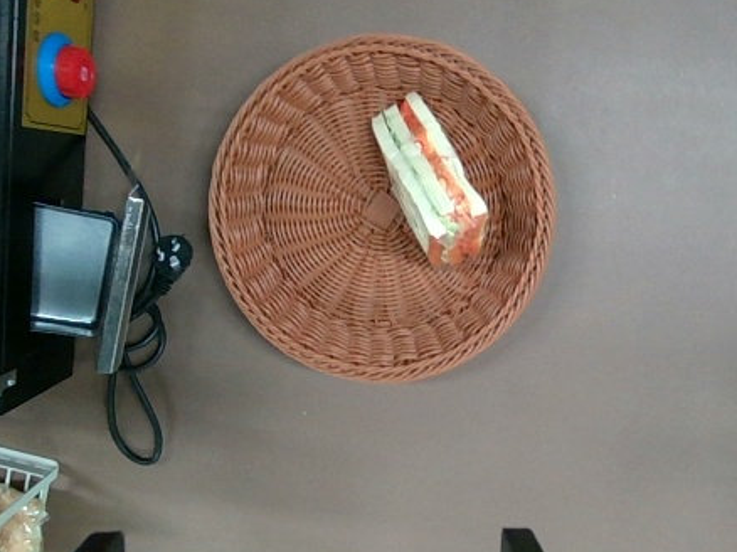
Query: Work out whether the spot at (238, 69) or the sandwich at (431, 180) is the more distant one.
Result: The spot at (238, 69).
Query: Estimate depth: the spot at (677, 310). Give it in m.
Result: Around 0.592 m.
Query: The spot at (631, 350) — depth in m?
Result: Around 0.600 m.
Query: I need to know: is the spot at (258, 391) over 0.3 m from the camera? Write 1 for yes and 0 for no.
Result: 1
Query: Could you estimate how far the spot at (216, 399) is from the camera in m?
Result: Around 0.633 m.
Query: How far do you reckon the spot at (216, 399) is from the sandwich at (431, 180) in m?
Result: Around 0.305 m.
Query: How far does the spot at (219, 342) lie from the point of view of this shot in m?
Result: Around 0.625 m.
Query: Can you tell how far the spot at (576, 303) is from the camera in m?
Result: Around 0.598 m.
